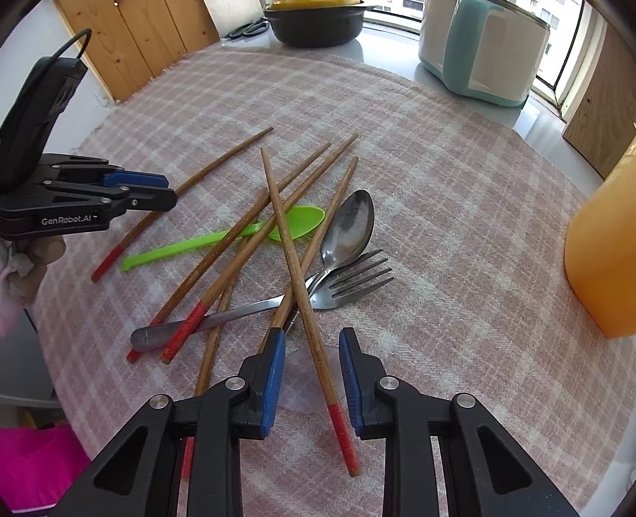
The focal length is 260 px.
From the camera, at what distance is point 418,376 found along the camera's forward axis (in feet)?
0.422

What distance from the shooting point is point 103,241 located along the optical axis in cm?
19.0

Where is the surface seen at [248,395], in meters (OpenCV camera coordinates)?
(-0.022, 0.044, 0.072)

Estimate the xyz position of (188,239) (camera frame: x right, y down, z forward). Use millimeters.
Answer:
(-98, -15, 177)

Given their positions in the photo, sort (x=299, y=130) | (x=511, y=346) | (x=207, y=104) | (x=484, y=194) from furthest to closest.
(x=207, y=104) → (x=299, y=130) → (x=484, y=194) → (x=511, y=346)

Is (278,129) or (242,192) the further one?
(278,129)

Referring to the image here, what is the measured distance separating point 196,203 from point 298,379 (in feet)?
0.510

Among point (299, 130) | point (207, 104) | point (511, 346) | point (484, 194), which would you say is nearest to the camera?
point (511, 346)

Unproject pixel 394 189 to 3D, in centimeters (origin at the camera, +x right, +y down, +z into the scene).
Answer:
(5.6, -5.1, 17.8)

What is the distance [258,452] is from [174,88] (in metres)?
0.474

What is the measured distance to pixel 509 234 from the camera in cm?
15.6

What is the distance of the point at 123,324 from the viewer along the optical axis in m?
0.155

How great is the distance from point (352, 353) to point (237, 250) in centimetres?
11.0

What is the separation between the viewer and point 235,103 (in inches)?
9.64

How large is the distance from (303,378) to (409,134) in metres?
0.212

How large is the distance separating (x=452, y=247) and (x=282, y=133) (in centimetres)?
17.2

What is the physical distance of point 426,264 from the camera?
0.155m

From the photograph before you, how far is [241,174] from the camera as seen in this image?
19.7 cm

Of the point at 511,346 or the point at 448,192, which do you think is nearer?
the point at 511,346

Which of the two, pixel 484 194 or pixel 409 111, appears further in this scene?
pixel 409 111

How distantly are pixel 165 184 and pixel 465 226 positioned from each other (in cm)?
23.8

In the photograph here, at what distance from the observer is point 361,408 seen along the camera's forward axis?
0.224 ft

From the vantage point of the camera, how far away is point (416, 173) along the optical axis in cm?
18.3
